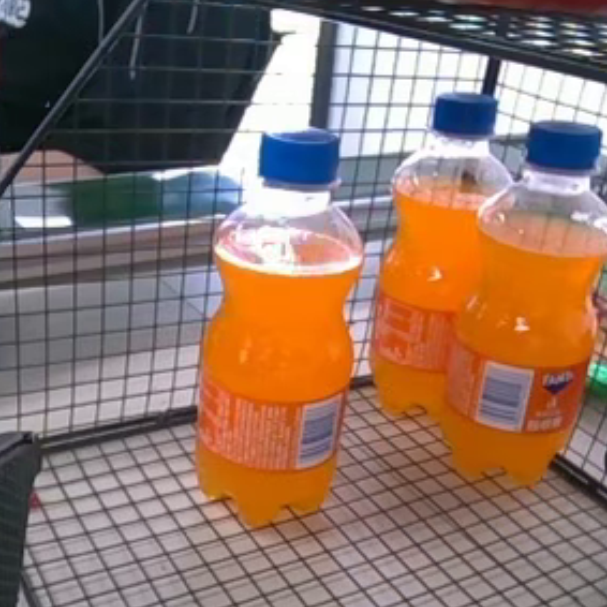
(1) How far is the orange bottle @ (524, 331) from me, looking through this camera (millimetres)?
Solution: It's 356 millimetres away.
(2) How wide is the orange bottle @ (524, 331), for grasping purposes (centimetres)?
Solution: I'd say 5.3 centimetres.
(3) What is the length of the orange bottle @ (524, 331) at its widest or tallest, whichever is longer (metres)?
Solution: close to 0.147 metres
